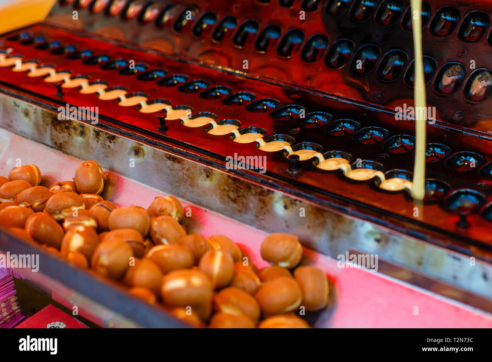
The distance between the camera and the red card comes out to 0.651 m.
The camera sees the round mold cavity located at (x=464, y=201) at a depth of 0.598 m.
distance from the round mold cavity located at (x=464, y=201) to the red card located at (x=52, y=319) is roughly 0.394 m
